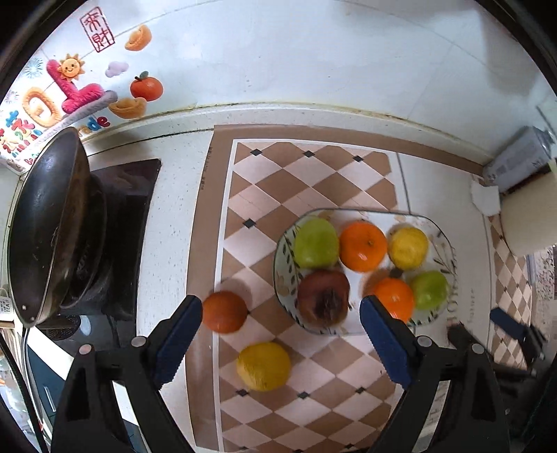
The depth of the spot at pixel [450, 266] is 0.247 meters.
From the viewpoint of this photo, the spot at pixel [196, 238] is 0.283 meters away.
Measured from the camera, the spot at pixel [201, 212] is 0.292 meters away.
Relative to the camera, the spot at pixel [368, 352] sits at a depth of 0.245 meters.
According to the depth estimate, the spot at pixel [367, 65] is 0.202 meters from the camera.
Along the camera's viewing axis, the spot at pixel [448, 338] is 0.242 meters out.
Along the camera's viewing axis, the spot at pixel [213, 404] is 0.224 meters out.
